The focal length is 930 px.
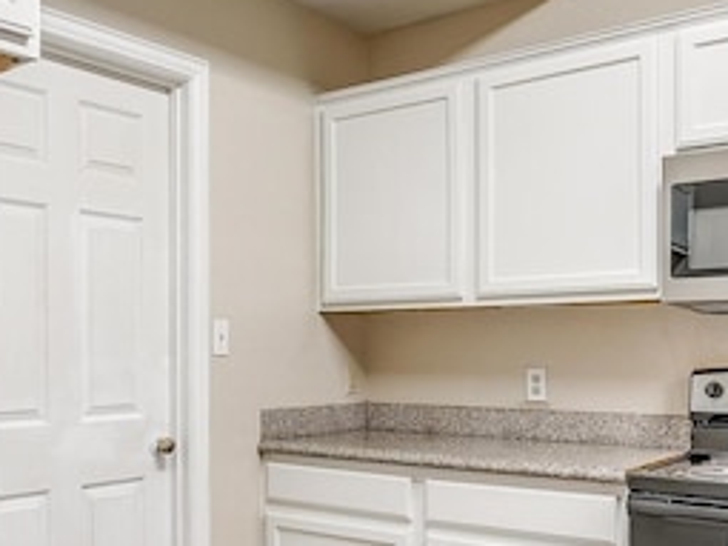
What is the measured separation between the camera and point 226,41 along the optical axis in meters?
3.06

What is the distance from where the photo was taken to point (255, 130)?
3.15 meters

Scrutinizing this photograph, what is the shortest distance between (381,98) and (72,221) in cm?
116

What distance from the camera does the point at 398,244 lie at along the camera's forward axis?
10.4 ft

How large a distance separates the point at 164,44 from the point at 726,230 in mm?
1644

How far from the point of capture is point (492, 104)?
2997 mm

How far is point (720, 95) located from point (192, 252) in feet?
4.94

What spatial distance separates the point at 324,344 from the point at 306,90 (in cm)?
90

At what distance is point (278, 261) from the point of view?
3.20 meters

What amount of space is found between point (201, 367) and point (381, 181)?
894 millimetres

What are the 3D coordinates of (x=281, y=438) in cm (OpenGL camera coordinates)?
(-28, -56, -310)

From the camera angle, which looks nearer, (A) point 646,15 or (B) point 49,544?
(B) point 49,544

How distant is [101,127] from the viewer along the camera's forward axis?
2695 millimetres

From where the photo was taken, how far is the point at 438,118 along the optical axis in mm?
3103

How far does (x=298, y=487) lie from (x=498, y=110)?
4.34 feet

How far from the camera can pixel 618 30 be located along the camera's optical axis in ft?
9.13

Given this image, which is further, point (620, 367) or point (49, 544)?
point (620, 367)

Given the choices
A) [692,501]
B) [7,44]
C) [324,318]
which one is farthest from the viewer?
[324,318]

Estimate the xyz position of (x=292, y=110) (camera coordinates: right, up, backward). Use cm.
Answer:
(-26, 55, -332)

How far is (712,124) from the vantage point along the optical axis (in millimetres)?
2623

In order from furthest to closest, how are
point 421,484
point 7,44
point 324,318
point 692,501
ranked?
1. point 324,318
2. point 421,484
3. point 692,501
4. point 7,44

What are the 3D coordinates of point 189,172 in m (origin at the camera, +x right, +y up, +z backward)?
(-0.54, 0.30, -2.87)

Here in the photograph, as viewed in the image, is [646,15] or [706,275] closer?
[706,275]
